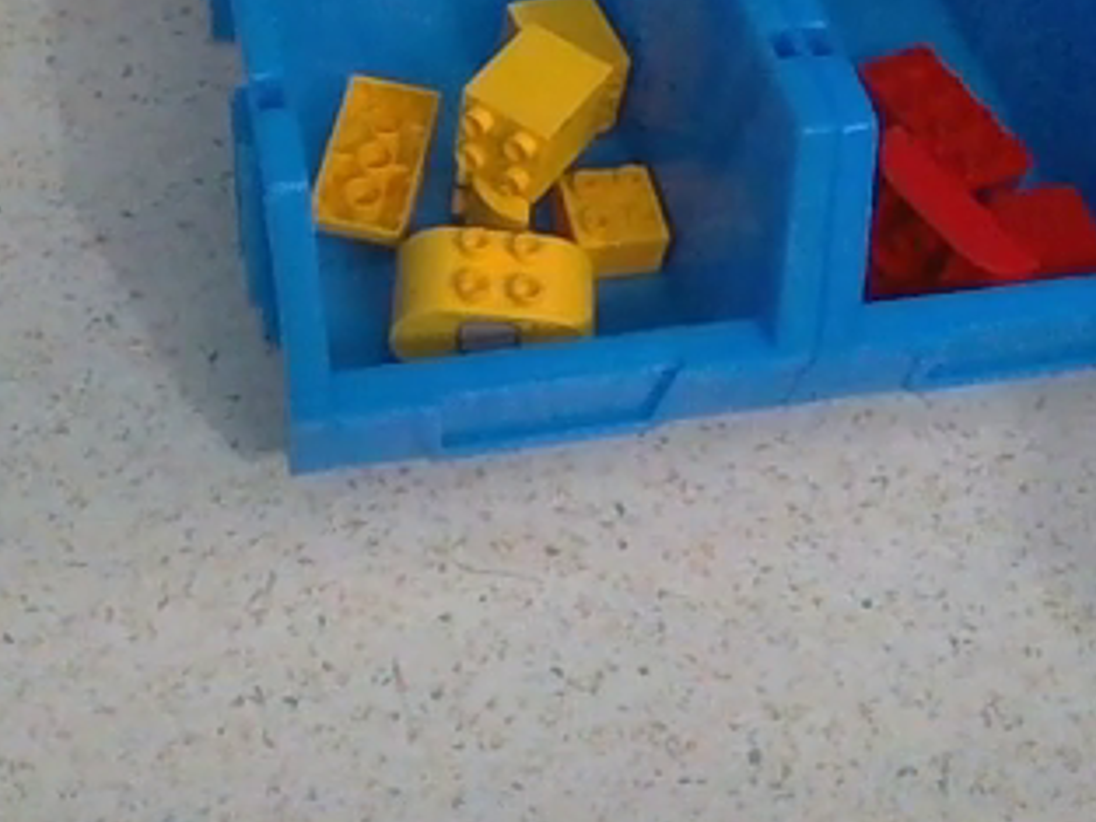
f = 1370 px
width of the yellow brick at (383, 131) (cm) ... 3.4
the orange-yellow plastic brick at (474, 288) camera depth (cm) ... 41.1
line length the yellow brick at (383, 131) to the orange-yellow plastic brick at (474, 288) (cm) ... 8.8
